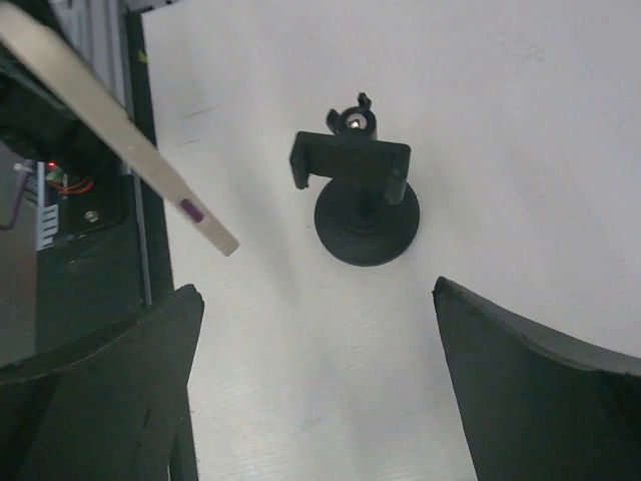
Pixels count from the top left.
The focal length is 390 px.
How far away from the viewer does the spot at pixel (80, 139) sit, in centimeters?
Somewhere near 43.6 cm.

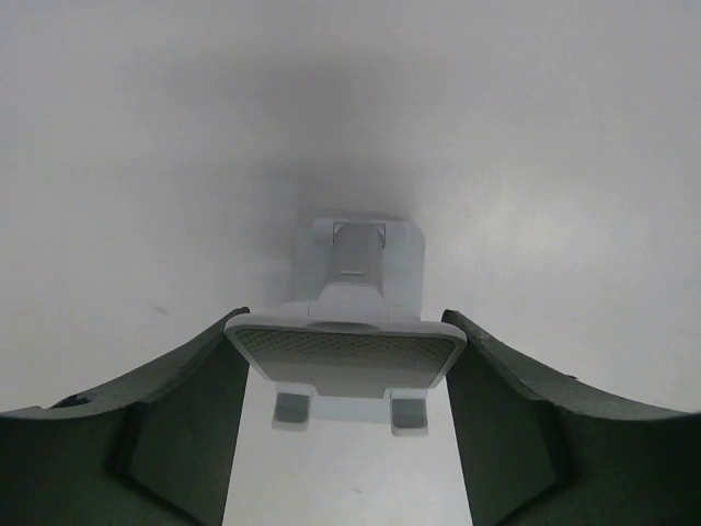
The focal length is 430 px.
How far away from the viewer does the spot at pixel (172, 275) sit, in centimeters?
Somewhere near 24.6 cm.

